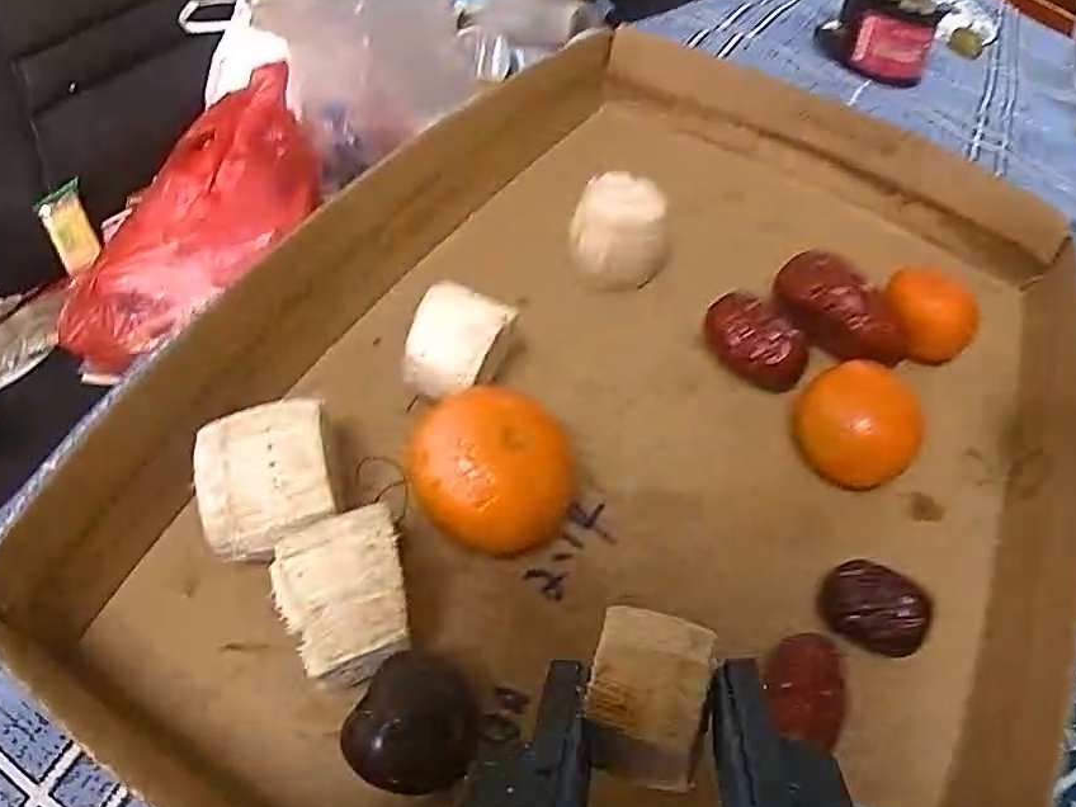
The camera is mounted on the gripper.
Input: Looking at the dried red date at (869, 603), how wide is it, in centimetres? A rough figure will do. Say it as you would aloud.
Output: two centimetres
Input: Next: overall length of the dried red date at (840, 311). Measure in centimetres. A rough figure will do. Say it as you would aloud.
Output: four centimetres
